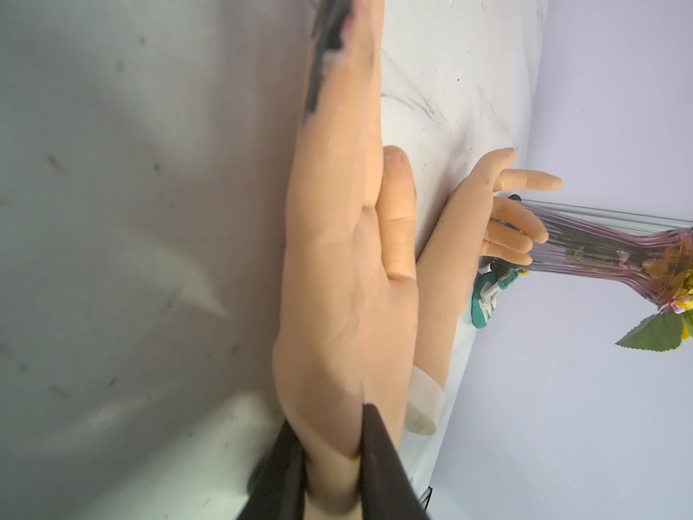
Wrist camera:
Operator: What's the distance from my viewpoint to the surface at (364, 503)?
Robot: 0.063 m.
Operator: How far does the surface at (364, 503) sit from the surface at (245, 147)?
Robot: 0.084 m.
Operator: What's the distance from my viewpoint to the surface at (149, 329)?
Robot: 0.070 m.
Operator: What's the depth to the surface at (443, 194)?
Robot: 0.238 m.
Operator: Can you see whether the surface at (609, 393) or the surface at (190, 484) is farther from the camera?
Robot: The surface at (609, 393).
